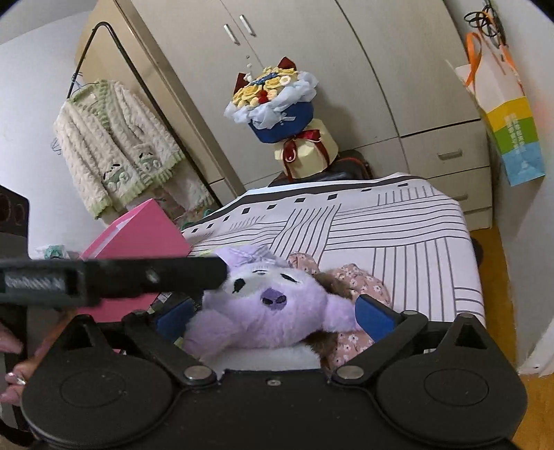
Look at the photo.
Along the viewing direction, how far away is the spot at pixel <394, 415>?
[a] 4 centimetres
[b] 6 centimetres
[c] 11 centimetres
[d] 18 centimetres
[a]
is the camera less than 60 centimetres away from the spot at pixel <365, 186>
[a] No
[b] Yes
[b]
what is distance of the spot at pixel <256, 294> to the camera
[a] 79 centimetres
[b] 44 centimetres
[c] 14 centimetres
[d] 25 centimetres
[c]
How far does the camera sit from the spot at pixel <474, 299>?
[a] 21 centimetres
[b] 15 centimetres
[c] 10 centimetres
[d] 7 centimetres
[b]
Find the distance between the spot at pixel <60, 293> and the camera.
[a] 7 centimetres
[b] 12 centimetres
[a]
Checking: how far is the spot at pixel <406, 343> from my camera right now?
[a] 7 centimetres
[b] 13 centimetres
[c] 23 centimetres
[a]
